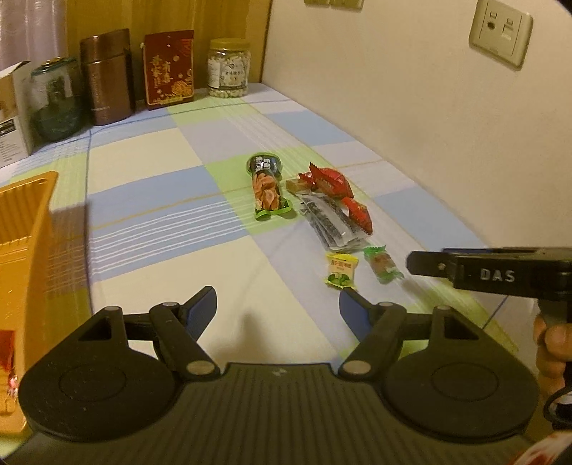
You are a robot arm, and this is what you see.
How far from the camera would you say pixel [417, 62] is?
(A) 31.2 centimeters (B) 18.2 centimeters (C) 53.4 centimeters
A
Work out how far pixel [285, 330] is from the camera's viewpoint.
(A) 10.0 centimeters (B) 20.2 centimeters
B
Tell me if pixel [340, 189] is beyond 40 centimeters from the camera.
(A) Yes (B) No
B
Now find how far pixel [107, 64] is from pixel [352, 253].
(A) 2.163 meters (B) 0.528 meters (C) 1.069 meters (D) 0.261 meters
B
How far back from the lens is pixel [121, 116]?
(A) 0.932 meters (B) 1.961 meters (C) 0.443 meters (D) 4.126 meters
C
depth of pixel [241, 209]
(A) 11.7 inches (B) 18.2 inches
A
